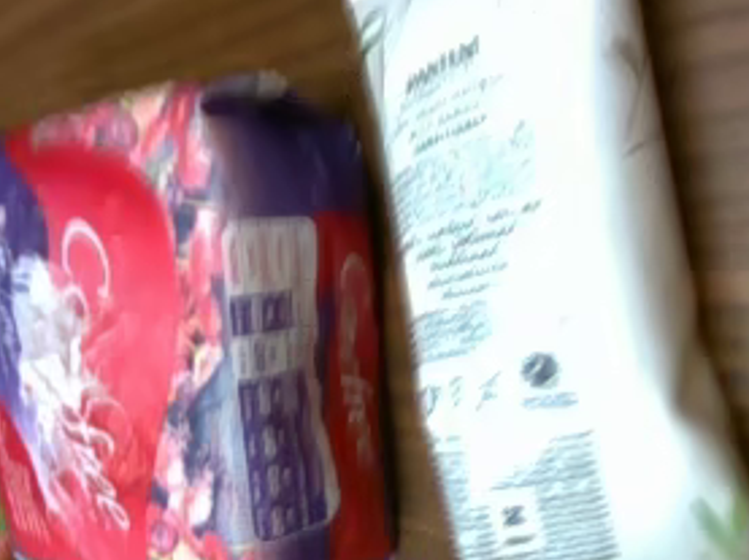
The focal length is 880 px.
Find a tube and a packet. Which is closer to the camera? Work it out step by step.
Tube: pixel (596, 491), depth: about 16.9 cm
Packet: pixel (163, 239), depth: about 19.5 cm
Depths: 16.9 < 19.5
Closer to the camera: tube
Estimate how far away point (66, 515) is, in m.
0.238
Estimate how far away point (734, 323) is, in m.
0.181
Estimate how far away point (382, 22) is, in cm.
18.8
